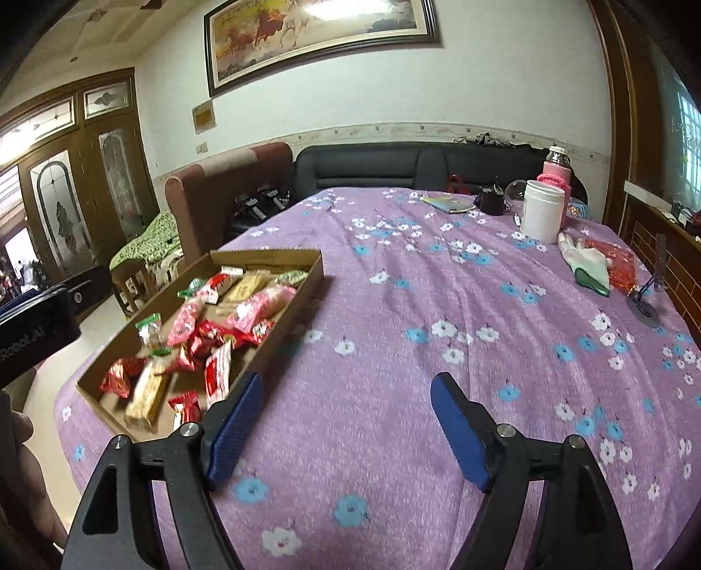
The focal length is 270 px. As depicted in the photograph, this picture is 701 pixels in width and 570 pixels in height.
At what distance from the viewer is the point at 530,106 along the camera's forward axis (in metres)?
1.021

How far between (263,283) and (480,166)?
4.677ft

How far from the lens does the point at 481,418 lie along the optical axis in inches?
3.04

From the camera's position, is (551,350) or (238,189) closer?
(551,350)

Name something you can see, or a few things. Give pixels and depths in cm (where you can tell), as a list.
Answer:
- tray (292,314): 27.3 cm
- small black stand (644,305)
- white glove (585,259)
- white jar (542,211): 37.3 cm
- pink bottle (557,173): 38.8 cm

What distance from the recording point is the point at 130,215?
225.9cm

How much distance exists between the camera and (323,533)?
12.2 cm

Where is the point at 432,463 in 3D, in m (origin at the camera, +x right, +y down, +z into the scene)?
(0.060, 0.111, 0.156)

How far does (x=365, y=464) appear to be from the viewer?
162mm

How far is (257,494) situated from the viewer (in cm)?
14.5

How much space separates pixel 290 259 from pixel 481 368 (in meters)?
0.277

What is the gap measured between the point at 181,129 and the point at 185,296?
281.7cm

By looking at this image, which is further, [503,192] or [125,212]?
[125,212]

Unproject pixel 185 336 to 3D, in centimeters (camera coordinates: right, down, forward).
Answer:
(-18.4, 3.9, 26.7)

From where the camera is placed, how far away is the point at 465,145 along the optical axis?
1.267 m

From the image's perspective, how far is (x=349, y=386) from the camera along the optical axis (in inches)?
8.69

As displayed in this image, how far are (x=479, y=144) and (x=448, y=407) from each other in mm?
1705

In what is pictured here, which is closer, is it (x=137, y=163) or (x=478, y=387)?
(x=478, y=387)
